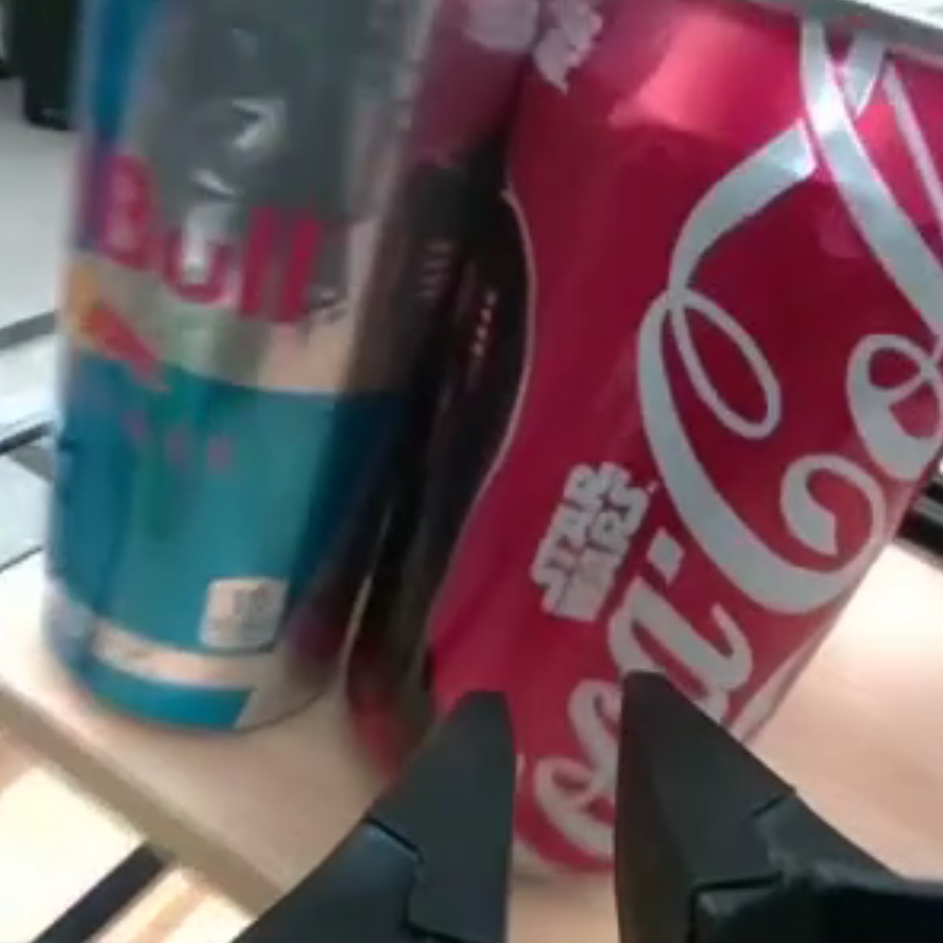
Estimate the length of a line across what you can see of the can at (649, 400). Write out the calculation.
Actual size ≈ 5.8 cm
Opposite edges: (457, 339), (918, 486)
Apparent size = √((918 - 457)² + (486 - 339)²) = 484 px
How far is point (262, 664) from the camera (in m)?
0.163
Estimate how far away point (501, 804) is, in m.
0.077
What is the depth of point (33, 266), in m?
2.449
